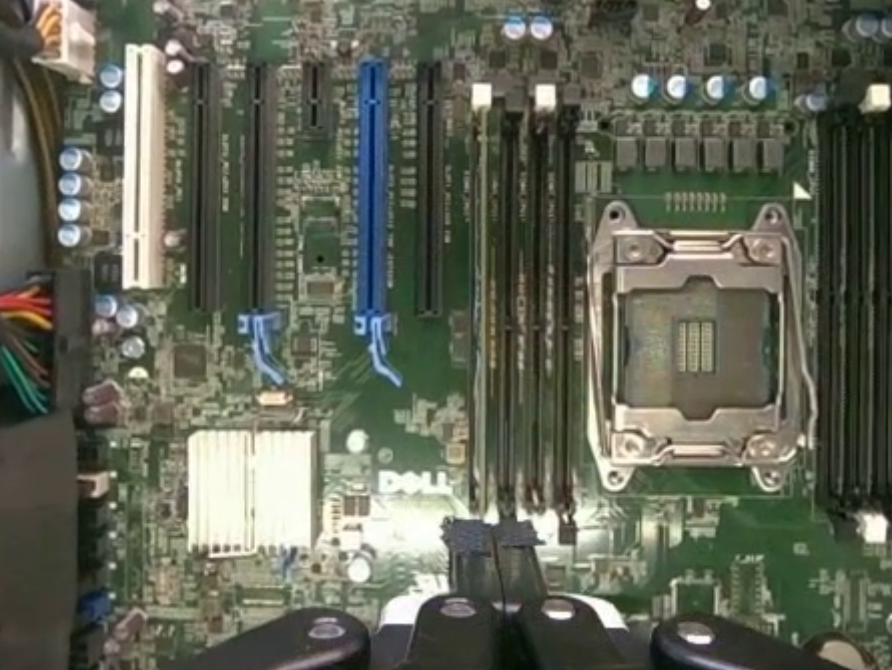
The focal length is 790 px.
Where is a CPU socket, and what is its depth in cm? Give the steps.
Location: (700, 382)
Opposite edges: (701, 231), (701, 466)
Apparent span = 466 - 231 = 235 px
Actual span ≈ 8.3 cm
Distance from the camera = focal length × actual span / apparent span = 790 × 8.3 / 235 = 27.9 cm
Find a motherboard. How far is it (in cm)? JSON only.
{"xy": [562, 243], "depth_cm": 28.4}
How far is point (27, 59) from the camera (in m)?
0.27
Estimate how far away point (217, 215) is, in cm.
28.7
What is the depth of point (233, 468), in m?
0.28
